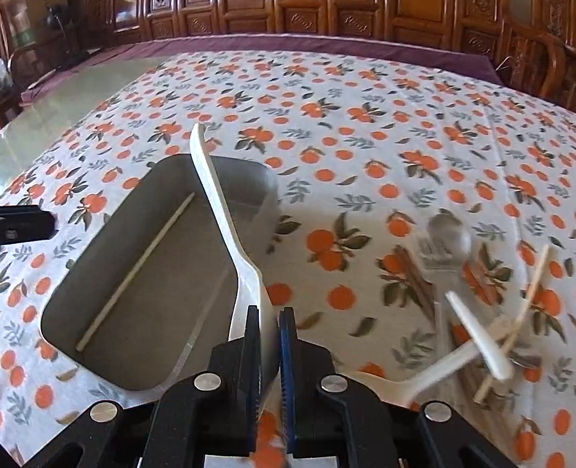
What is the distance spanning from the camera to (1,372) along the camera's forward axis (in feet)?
0.67

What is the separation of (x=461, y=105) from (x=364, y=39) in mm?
792

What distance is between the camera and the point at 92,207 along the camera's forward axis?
346 millimetres

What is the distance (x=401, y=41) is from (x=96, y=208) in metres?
1.22

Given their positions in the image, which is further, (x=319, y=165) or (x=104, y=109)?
(x=104, y=109)

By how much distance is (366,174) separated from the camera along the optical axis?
1.163ft

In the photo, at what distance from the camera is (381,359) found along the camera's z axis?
0.22 meters

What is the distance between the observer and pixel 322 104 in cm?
47.1

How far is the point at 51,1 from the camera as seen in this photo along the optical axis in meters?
1.19

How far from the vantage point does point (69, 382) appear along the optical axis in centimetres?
20.5

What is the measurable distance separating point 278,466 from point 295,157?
12.36 inches

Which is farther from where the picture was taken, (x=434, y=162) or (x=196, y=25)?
(x=196, y=25)

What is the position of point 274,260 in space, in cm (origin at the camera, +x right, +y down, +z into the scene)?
(-1.1, 2.2, 28.3)

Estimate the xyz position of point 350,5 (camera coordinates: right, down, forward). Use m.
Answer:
(0.255, -0.886, 1.058)

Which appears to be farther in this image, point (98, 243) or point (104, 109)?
point (104, 109)

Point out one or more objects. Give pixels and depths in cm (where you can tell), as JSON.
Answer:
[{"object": "white spoon", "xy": [218, 207]}, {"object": "metal spoon", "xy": [450, 234], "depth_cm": 27.3}]

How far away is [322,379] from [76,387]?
228 mm

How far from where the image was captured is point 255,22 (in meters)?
1.21
